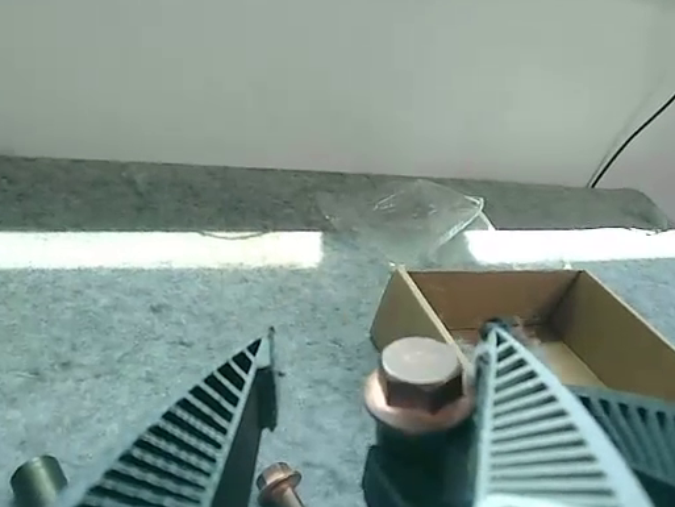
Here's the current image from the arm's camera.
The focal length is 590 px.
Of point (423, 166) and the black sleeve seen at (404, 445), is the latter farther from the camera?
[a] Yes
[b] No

[b] No

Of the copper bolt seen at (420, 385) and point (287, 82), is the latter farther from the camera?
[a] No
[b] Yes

[b] Yes

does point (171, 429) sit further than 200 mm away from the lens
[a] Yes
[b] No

[b] No

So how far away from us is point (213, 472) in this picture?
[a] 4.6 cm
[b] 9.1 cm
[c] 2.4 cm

[b] 9.1 cm

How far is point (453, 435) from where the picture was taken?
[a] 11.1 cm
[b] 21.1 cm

[a] 11.1 cm

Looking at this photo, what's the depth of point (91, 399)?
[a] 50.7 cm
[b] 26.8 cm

[b] 26.8 cm

